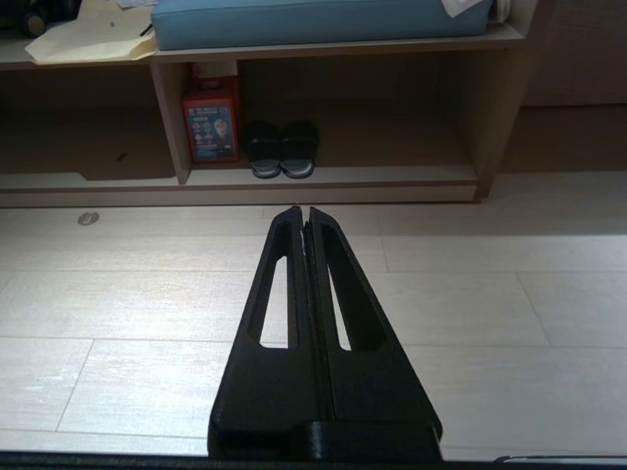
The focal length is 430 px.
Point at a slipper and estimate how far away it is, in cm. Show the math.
Location: (301, 139)
Opposite edges: (282, 148), (316, 151)
Span in pixels = sqrt((316 - 282)^2 + (151 - 148)^2) = 34 px
True span ≈ 9.7 cm
Depth = focal length * true span / span in pixels = 430 * 9.7 / 34 = 122.7 cm
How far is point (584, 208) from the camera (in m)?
1.109
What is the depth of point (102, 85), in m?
1.511
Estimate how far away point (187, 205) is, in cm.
122.0
